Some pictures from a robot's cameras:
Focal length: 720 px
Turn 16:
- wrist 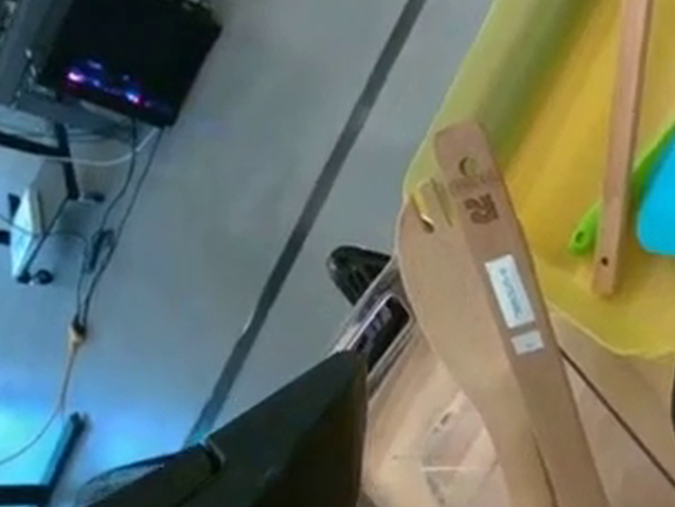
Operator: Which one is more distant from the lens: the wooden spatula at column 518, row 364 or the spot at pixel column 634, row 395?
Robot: spot at pixel column 634, row 395
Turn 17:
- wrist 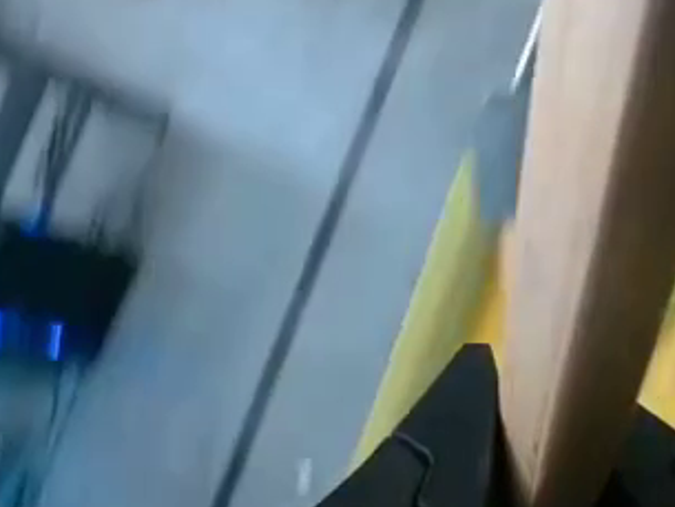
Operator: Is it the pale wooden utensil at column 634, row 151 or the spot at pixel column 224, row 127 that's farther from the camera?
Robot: spot at pixel column 224, row 127
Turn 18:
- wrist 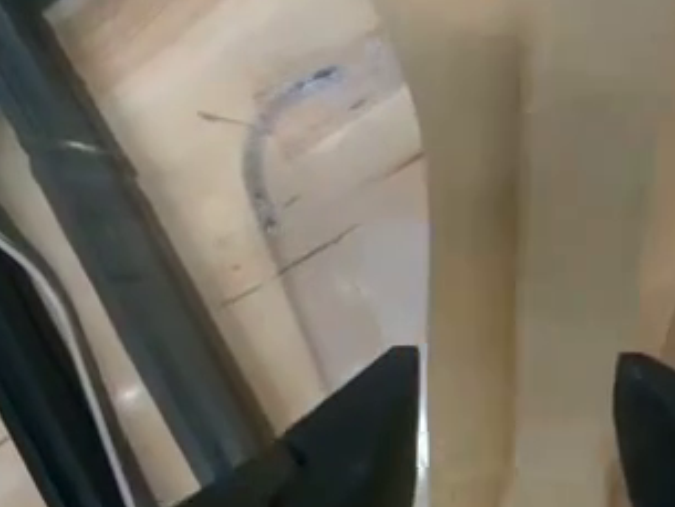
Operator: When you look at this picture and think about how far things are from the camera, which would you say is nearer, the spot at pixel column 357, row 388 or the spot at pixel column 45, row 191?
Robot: spot at pixel column 357, row 388
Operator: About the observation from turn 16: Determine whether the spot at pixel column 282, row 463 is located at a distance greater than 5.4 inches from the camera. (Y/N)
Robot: N
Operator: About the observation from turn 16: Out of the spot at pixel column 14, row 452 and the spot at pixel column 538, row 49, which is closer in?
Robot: spot at pixel column 538, row 49
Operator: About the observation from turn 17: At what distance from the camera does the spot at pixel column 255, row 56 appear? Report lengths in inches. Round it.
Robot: 113
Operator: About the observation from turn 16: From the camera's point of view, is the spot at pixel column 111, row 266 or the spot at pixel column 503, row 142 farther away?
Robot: spot at pixel column 111, row 266
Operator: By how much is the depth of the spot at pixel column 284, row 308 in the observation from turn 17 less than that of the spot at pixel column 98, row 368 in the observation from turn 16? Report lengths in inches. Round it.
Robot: 33
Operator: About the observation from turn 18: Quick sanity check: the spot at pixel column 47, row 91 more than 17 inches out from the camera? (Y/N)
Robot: N
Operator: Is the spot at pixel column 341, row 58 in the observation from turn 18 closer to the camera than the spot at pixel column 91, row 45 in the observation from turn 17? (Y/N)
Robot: Y
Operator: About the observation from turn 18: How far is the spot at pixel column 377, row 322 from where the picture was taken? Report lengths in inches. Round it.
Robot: 9
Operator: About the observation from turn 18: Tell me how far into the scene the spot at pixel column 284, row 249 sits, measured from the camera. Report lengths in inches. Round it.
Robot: 9
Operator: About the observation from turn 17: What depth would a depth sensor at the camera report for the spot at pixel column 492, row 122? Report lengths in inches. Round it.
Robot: 18
